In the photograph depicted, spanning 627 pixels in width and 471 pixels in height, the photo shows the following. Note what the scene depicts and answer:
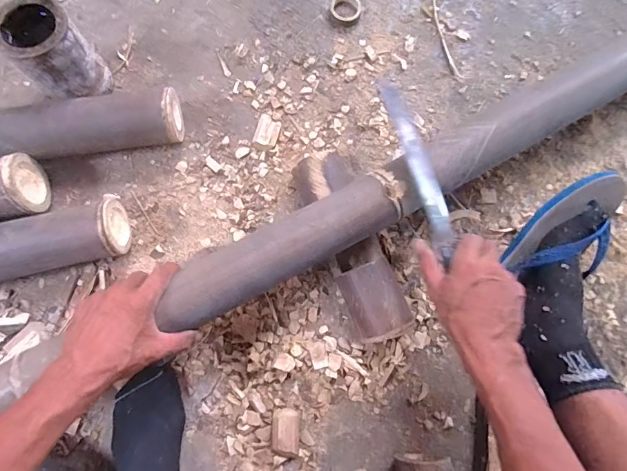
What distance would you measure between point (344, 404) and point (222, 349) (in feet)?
0.629

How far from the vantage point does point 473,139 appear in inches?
19.78

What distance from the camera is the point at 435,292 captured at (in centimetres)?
44.6

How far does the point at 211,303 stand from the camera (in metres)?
0.456

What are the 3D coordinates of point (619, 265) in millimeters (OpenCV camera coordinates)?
(466, 46, 608)

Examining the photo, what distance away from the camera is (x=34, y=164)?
571 millimetres

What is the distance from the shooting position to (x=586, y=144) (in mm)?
638

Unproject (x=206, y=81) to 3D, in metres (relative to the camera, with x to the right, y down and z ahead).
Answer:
(-0.182, -0.259, 0.649)

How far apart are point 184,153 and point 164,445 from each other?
0.419 meters

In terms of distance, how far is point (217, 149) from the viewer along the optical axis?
629mm

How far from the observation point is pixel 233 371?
0.569 meters

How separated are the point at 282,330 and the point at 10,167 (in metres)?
0.439

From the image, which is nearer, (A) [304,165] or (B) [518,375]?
(B) [518,375]

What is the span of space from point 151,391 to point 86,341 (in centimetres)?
17.0

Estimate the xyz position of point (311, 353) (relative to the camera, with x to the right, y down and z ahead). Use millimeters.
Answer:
(-4, 170, 567)

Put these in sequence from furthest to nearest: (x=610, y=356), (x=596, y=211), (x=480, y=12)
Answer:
(x=480, y=12) → (x=610, y=356) → (x=596, y=211)

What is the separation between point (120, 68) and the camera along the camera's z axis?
25.38 inches

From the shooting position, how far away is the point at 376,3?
0.670 m

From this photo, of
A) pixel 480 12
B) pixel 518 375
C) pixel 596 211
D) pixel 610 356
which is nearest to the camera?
pixel 518 375

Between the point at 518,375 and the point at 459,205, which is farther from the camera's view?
the point at 459,205

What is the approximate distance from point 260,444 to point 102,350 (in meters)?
0.280

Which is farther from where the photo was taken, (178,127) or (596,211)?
(178,127)

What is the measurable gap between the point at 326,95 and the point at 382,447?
54.2 cm
